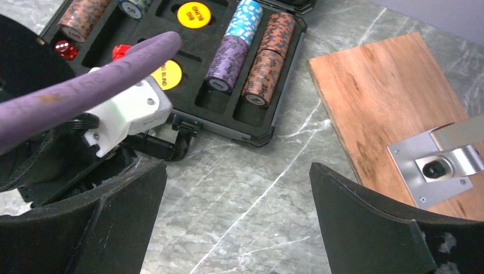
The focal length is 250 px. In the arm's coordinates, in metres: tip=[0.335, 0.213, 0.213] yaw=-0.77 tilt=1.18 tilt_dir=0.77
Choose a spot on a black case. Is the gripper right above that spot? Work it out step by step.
Black case: pixel (216, 111)
Going straight down, the gripper lands at: (231, 194)
Gap right in the picture ~ -0.024 m
Gap up in the picture ~ 0.108 m
Picture right, in the arm's axes = (cos(yaw), sin(yaw)) = (cos(-0.77), sin(-0.77)) = (0.718, -0.696)
Picture up, in the arm's axes = (-sin(yaw), cos(yaw)) = (0.696, 0.718)
Move = gap right * picture right + gap up * picture up = -0.024 * (0.718, -0.696) + 0.108 * (0.696, 0.718) = (0.058, 0.094) m
Goal = tip + move = (0.335, 0.213) + (0.058, 0.094) = (0.393, 0.307) m
Distance to move = sqrt(0.058**2 + 0.094**2) = 0.110 m
Lined up (within 0.02 m)? 0.110 >= 0.02, so no
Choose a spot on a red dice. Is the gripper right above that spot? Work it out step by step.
Red dice: pixel (64, 48)
Going straight down, the gripper lands at: (231, 194)
Gap right in the picture ~ -0.228 m
Gap up in the picture ~ 0.185 m
Picture right, in the arm's axes = (cos(yaw), sin(yaw)) = (cos(-0.77), sin(-0.77)) = (0.718, -0.696)
Picture up, in the arm's axes = (-sin(yaw), cos(yaw)) = (0.696, 0.718)
Move = gap right * picture right + gap up * picture up = -0.228 * (0.718, -0.696) + 0.185 * (0.696, 0.718) = (-0.035, 0.292) m
Goal = tip + move = (0.335, 0.213) + (-0.035, 0.292) = (0.300, 0.505) m
Distance to move = sqrt((-0.035)**2 + 0.292**2) = 0.294 m
Lined up (within 0.02 m)? 0.294 >= 0.02, so no
